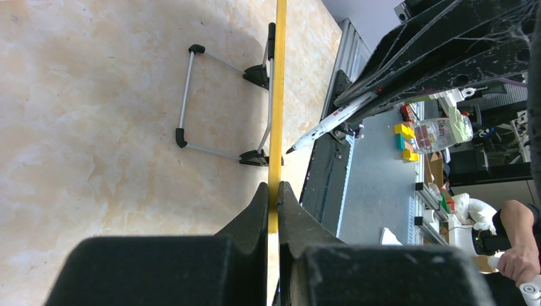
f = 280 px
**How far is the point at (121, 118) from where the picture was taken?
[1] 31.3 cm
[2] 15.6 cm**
1

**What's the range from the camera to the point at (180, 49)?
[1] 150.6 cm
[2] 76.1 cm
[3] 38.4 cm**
3

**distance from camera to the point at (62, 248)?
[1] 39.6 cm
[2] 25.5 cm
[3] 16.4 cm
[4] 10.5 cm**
2

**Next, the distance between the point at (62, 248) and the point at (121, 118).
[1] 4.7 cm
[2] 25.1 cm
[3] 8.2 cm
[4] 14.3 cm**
4

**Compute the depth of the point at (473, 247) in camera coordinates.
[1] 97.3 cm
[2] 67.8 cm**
1

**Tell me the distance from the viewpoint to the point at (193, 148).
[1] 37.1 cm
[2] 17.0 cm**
1

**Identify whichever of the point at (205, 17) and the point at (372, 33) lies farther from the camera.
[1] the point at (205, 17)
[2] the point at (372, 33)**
2

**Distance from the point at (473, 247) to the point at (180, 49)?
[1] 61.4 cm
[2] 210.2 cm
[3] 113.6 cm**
3

